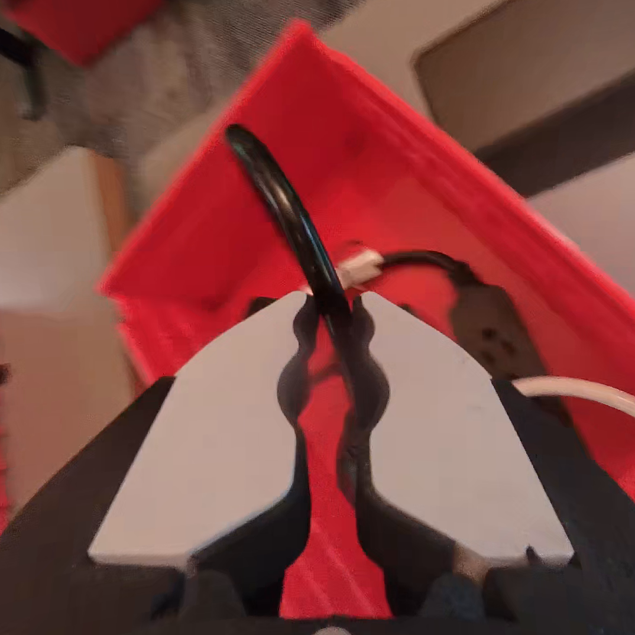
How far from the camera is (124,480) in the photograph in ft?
0.243

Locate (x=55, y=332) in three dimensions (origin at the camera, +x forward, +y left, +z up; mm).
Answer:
(425, 228, -15)

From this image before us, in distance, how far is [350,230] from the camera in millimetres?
352

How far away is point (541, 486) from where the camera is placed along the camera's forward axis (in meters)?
0.071

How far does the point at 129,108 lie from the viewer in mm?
1633

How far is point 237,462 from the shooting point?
0.077 m

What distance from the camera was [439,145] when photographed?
0.740 ft

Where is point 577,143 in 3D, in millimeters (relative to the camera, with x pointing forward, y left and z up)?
(288, -159, 105)

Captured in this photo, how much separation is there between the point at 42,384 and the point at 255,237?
234 millimetres

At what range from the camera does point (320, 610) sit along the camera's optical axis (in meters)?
0.243

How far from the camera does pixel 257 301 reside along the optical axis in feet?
1.110

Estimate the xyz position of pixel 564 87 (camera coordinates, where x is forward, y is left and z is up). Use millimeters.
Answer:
(295, -154, 142)

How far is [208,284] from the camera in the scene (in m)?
0.378

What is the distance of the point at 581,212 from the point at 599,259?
31mm
